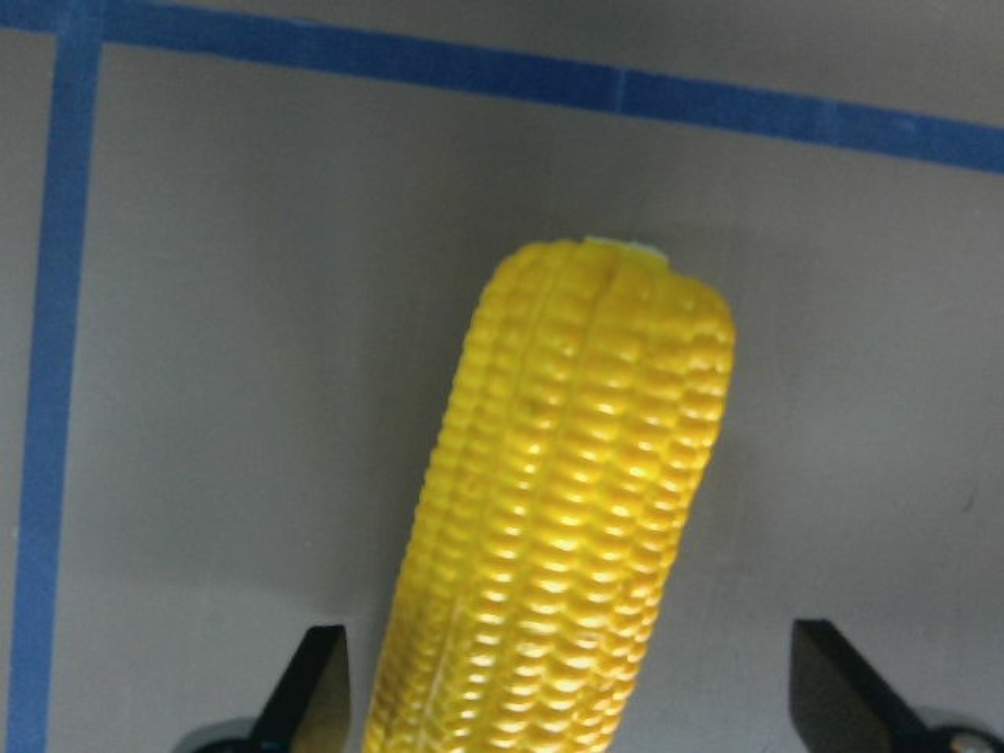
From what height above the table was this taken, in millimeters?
163
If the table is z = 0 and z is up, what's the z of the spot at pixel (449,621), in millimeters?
42
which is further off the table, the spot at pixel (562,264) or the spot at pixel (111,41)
spot at pixel (562,264)
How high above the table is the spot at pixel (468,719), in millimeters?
45
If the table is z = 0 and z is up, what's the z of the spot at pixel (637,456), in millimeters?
47
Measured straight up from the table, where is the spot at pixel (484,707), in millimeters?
46
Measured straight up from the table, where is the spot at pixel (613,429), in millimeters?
48
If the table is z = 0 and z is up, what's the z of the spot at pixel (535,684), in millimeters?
46
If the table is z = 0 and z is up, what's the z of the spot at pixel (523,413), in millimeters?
45
